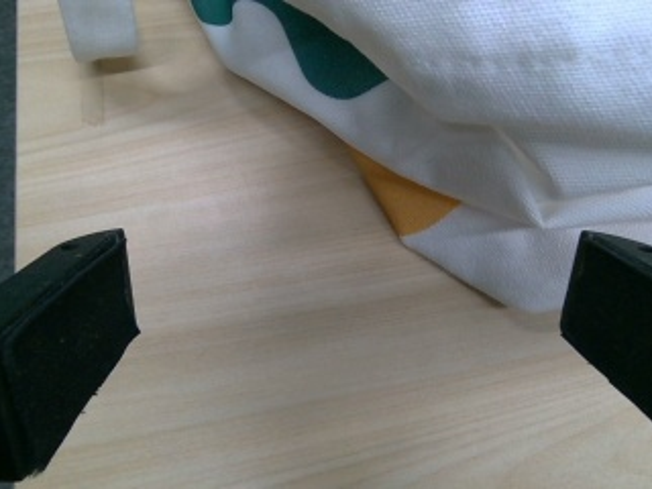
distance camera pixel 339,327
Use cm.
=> Pixel 339,327 sits 15.6 centimetres from the camera.
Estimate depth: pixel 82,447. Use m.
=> Pixel 82,447 is at a depth of 0.143 metres.
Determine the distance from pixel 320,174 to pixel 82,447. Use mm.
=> distance from pixel 320,174 to pixel 82,447 is roughly 126 millimetres
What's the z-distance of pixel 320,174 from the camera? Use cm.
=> From the lens, pixel 320,174 is about 17.3 centimetres away.
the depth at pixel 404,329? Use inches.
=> From where the picture was taken, pixel 404,329 is about 6.2 inches away.
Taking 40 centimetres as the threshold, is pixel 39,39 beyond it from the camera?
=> no
